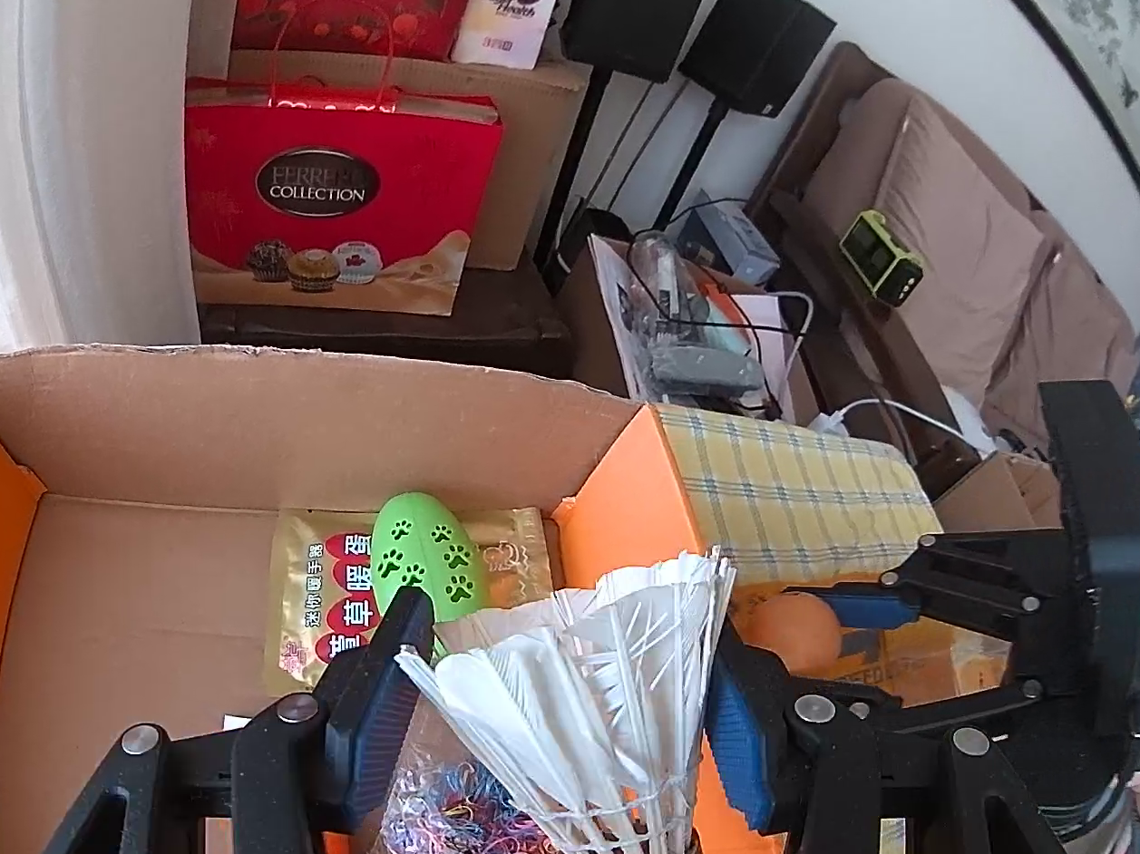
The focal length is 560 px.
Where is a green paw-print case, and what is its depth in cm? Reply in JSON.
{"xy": [428, 554], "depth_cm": 20.4}
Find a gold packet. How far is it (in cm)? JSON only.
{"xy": [324, 599], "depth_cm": 20.8}
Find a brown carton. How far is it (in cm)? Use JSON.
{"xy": [532, 146], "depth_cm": 55.2}
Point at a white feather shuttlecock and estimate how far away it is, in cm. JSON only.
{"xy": [605, 708], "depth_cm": 8.0}
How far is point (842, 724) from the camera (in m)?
0.069
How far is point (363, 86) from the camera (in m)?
0.419
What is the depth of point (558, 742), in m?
0.077
